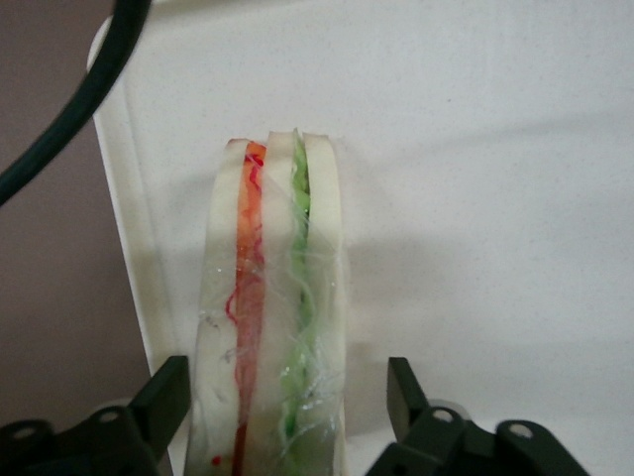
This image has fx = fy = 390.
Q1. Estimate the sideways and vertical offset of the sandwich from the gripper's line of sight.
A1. Left: 0.005 meters and up: 0.040 meters

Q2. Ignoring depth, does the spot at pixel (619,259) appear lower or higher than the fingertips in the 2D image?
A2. Higher

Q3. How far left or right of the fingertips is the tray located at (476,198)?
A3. Right: 0.081 meters

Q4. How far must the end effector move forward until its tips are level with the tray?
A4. ~0.015 meters

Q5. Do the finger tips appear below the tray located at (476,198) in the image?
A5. Yes

